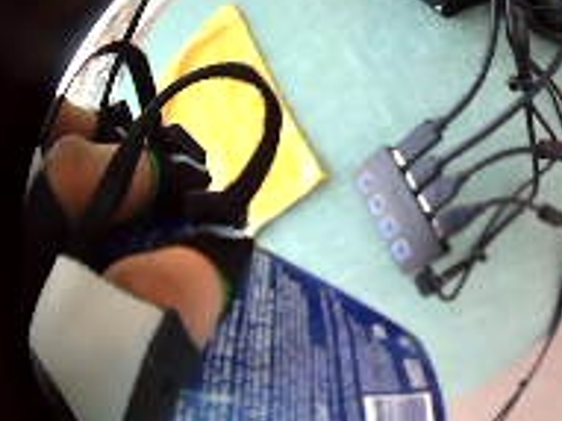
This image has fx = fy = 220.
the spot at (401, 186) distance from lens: 13.2 centimetres
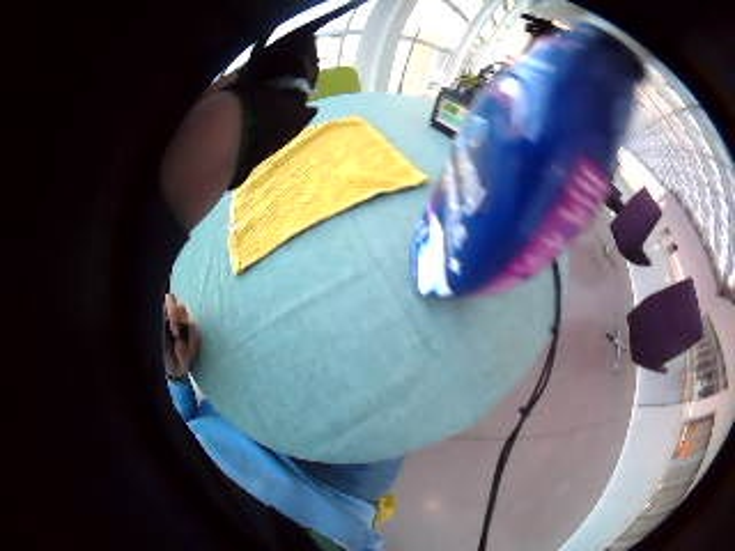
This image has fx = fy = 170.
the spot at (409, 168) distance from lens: 22.6 centimetres
